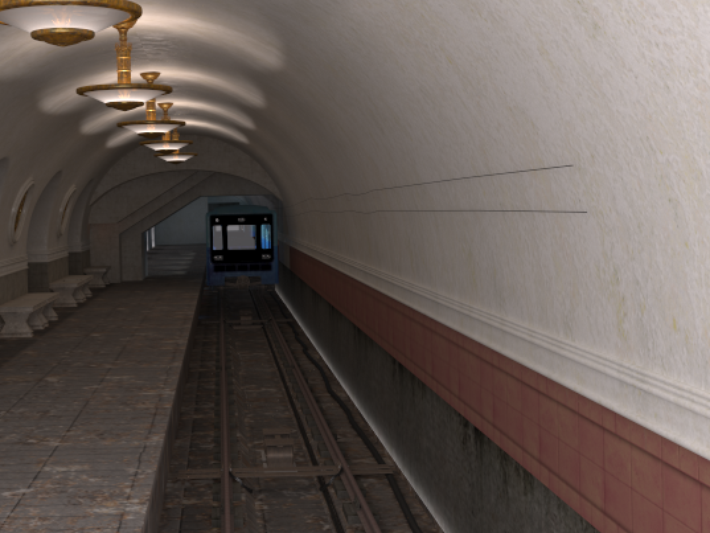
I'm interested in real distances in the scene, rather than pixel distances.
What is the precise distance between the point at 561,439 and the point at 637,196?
7.11ft

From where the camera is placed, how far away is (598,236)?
5.83 metres

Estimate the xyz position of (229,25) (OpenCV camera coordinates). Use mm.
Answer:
(-1236, -2377, 11457)

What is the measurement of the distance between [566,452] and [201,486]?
22.3ft

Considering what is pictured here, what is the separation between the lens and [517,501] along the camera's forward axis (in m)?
8.34

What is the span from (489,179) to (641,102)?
2.98 meters

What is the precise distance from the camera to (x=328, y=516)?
39.3 feet

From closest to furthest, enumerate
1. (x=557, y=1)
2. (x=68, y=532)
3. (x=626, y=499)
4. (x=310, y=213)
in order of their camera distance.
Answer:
(x=557, y=1) < (x=626, y=499) < (x=68, y=532) < (x=310, y=213)

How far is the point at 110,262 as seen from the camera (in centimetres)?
3259

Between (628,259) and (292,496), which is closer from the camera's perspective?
(628,259)

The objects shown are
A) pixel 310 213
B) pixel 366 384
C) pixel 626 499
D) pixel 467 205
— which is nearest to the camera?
pixel 626 499

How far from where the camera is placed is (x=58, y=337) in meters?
18.5

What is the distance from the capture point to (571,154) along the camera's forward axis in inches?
228

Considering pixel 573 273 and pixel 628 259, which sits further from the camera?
pixel 573 273

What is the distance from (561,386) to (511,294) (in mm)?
1115

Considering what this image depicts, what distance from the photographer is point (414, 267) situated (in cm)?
1159

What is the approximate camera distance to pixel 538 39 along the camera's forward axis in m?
5.37

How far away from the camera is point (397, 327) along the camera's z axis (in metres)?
13.0

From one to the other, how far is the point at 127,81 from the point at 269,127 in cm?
802

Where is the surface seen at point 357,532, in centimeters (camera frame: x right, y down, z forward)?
(1, 240, 1073)

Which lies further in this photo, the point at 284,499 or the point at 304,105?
the point at 304,105

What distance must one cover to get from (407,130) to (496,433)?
256 cm

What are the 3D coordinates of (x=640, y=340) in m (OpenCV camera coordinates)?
(1.28, 0.33, 5.50)
